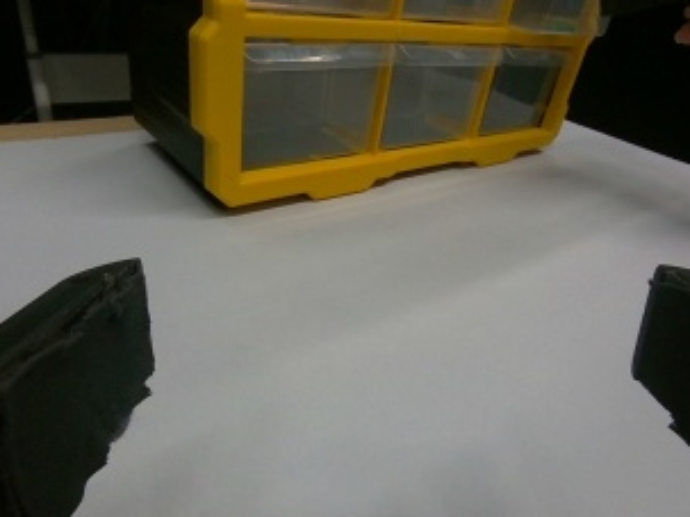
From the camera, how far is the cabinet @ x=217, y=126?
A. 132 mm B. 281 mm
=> B
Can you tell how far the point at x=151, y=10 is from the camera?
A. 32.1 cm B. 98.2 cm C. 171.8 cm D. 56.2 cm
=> A
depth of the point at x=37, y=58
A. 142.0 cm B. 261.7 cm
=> A
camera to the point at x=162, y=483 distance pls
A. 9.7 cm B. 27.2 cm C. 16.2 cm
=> C
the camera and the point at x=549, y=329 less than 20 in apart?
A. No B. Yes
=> B
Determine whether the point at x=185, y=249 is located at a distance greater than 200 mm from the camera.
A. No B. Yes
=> B
